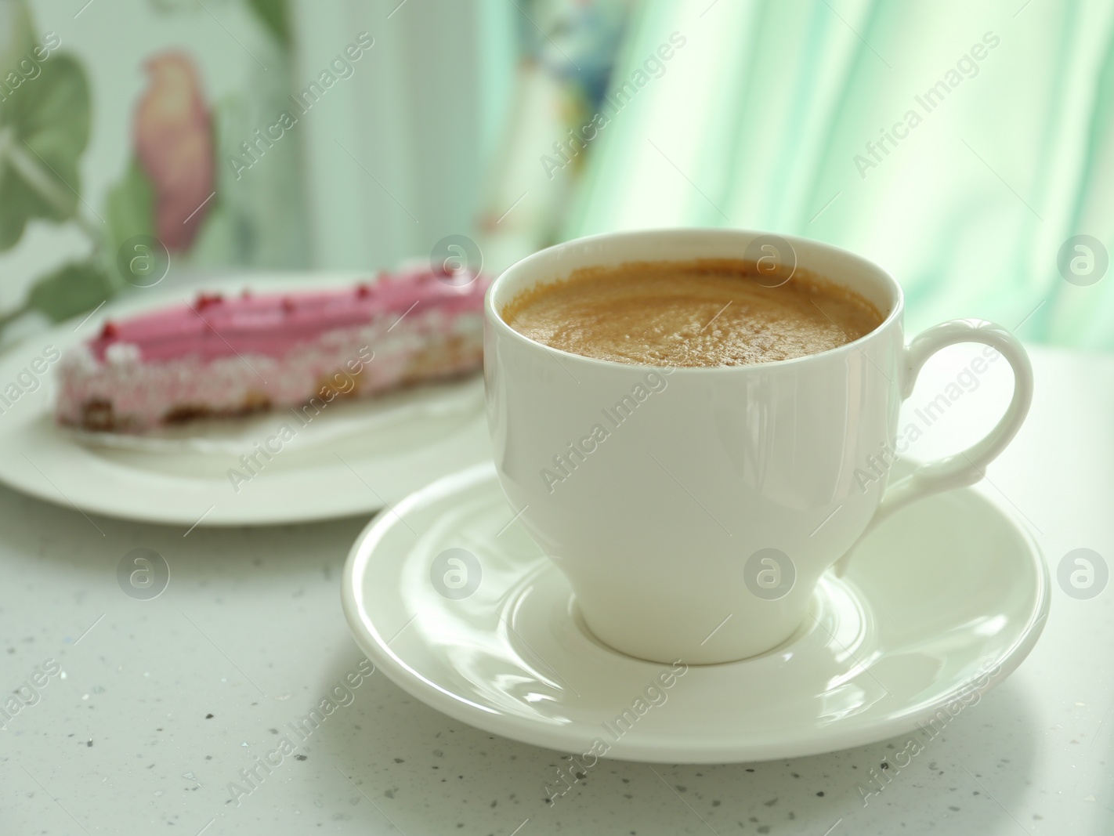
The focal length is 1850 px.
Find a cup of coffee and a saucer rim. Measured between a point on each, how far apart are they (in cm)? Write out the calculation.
Cup of coffee: pixel (707, 424), depth ≈ 36.3 cm
Saucer rim: pixel (661, 741), depth ≈ 35.3 cm
Offset in the image plane ≈ 6.1 cm
Depth offset = 36.3 − 35.3 = 1.0 cm
Straight-line distance = √(offset in the image plane² + depth offset²) = √(6.1² + 1.0²) = 6.2 cm
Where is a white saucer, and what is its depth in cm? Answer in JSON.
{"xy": [719, 714], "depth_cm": 37.0}
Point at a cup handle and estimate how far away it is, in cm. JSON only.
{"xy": [978, 450], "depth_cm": 39.8}
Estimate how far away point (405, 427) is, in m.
0.536
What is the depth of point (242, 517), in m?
0.458
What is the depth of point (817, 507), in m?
0.378
